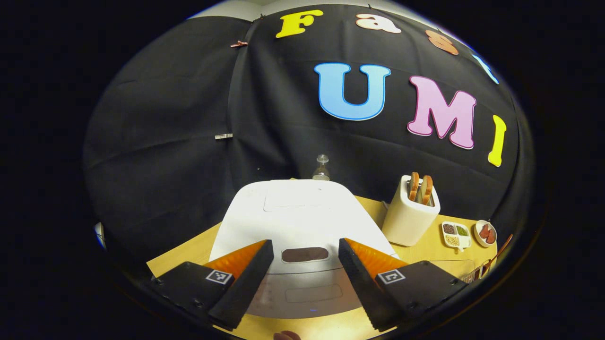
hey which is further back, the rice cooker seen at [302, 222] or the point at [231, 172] the point at [231, 172]
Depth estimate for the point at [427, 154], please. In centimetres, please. 46.1 cm
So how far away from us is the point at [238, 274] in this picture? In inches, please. 2.8 in
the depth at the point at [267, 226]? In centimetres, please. 19.1 cm
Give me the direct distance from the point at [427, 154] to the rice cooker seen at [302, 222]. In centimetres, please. 59.1 cm
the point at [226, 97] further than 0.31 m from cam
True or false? true
